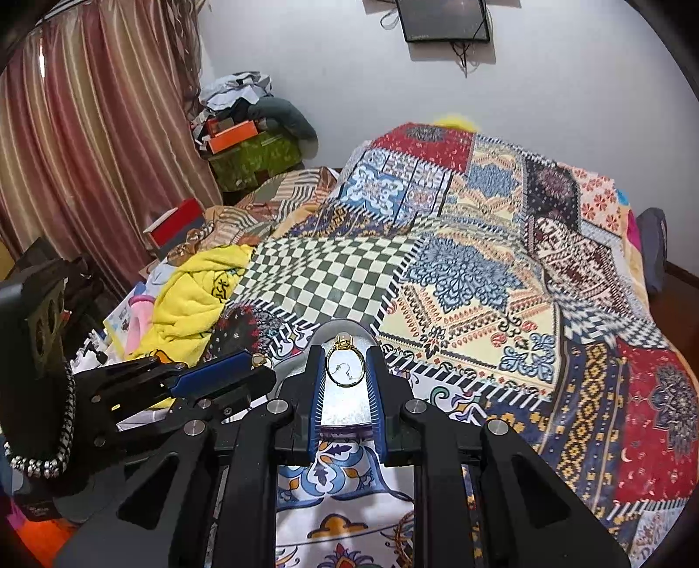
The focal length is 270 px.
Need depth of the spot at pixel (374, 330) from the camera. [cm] 25.2
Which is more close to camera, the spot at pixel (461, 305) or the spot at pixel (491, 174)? spot at pixel (461, 305)
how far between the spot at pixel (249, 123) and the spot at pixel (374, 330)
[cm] 145.4
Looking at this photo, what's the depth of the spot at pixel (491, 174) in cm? 50.2
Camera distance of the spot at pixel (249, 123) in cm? 121.7
